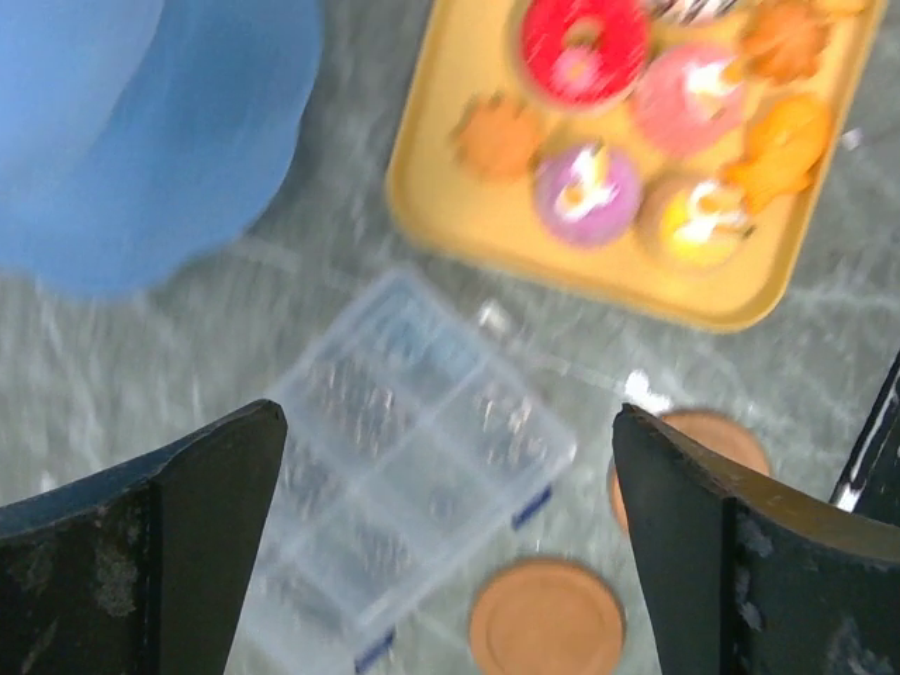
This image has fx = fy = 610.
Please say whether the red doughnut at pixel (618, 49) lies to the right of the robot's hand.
Yes
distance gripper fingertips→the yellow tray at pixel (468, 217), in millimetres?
~205 millimetres
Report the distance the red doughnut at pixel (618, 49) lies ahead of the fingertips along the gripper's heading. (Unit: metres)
~0.217 metres
